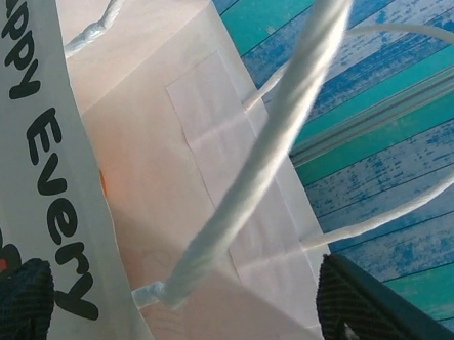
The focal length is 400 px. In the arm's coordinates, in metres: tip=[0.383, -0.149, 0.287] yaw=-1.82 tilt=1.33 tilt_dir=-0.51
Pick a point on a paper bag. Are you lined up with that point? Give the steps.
Paper bag: pixel (161, 128)
Going straight down, the gripper lands at: (139, 296)
Gap right in the picture ~ 0.056 m
Gap up in the picture ~ 0.140 m
Picture right, in the arm's axes = (cos(yaw), sin(yaw)) = (cos(-1.82), sin(-1.82)) = (-0.247, -0.969)
Picture up, in the arm's axes = (-sin(yaw), cos(yaw)) = (0.969, -0.247)
Move = gap right * picture right + gap up * picture up = 0.056 * (-0.247, -0.969) + 0.140 * (0.969, -0.247) = (0.122, -0.089) m
Target = tip + move = (0.383, -0.149) + (0.122, -0.089) = (0.505, -0.238) m
Distance to move = sqrt(0.122**2 + (-0.089)**2) = 0.151 m
Lined up (within 0.02 m)? 0.151 >= 0.02, so no
